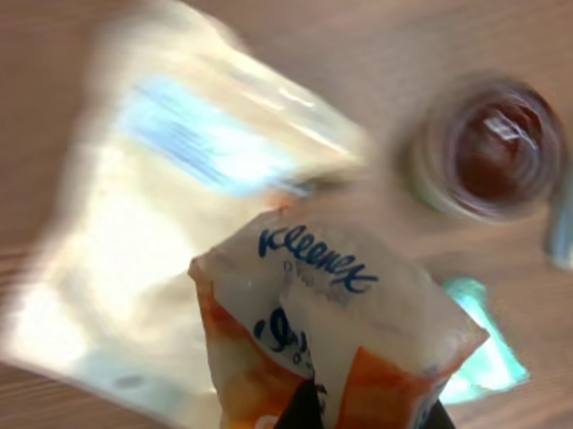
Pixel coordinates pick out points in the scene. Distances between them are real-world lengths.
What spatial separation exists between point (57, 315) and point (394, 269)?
26.9cm

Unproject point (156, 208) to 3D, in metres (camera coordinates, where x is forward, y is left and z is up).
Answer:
(0.262, 0.064, 0.003)

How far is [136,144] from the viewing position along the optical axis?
25.1 centimetres

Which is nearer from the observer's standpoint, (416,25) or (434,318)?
(434,318)

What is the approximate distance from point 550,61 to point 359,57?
11.8 centimetres

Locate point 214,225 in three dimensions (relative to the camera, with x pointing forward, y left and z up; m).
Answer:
(0.258, 0.035, -0.006)

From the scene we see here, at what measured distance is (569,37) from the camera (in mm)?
284

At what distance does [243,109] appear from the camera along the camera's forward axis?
24.9cm

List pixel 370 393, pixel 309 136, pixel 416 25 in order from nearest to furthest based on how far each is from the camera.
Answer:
pixel 370 393 → pixel 309 136 → pixel 416 25

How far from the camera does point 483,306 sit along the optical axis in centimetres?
29.7

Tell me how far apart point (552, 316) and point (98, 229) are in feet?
0.895

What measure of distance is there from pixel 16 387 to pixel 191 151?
0.195 m

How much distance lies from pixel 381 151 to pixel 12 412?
0.901 feet

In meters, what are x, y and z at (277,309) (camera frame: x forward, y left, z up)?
(0.088, 0.001, -0.017)

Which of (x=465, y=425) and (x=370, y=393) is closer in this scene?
(x=370, y=393)

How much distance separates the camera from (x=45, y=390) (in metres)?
0.322

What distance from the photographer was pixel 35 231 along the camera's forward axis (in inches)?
12.43

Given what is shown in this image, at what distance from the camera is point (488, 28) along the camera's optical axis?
0.288 meters

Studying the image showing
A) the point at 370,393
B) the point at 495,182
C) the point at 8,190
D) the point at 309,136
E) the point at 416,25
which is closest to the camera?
the point at 370,393

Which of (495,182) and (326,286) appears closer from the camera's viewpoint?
(326,286)

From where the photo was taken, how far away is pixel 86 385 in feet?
1.048

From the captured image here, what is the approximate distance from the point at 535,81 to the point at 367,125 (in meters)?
0.108

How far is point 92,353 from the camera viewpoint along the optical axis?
304mm
